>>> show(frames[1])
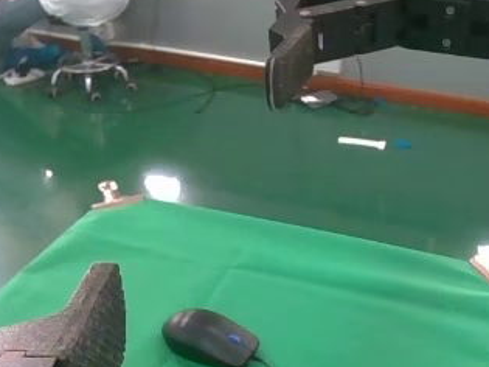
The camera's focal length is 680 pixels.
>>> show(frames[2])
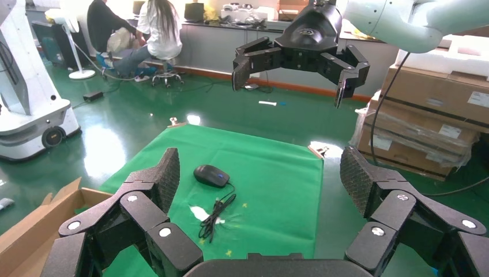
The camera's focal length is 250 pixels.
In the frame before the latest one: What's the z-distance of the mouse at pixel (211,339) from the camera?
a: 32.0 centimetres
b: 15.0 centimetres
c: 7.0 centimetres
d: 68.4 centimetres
d

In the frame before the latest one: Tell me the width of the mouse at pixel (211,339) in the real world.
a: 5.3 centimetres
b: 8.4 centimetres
a

